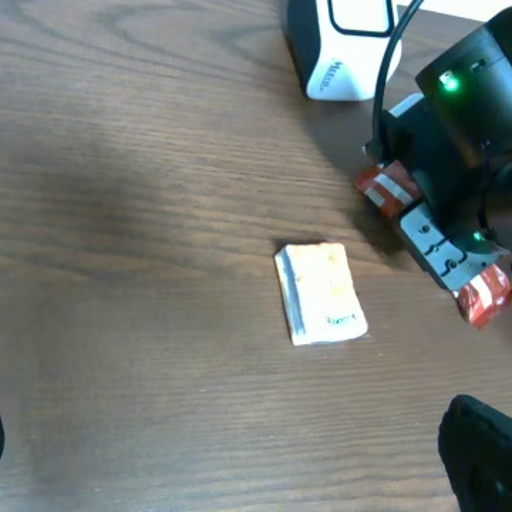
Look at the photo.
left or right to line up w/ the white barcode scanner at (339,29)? right
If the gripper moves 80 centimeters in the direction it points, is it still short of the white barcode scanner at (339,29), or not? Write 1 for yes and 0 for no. 0
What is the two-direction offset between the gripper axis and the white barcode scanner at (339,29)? right: 10.4 centimeters; up: 7.4 centimeters
